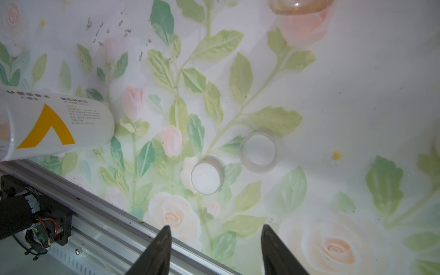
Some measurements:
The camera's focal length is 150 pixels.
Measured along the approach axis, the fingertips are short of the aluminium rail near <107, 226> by 114 mm.
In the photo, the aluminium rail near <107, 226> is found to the left of the gripper.
